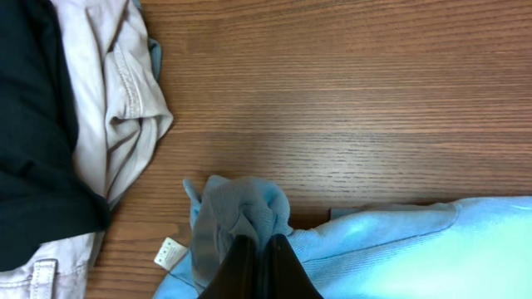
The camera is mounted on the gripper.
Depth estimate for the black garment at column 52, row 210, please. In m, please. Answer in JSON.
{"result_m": 0.156}
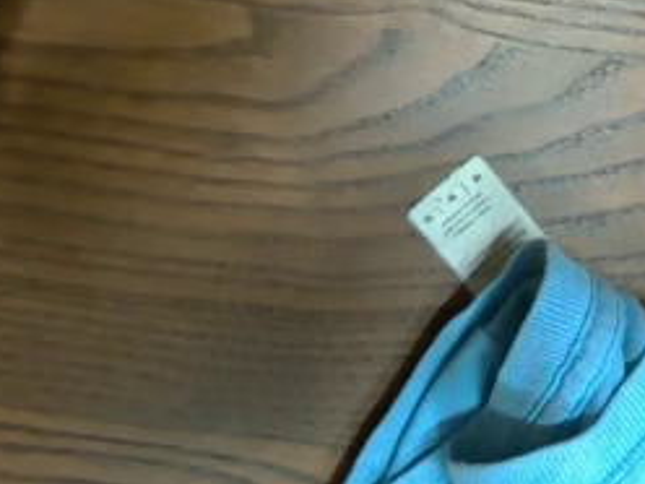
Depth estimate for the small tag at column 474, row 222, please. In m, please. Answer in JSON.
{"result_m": 0.238}
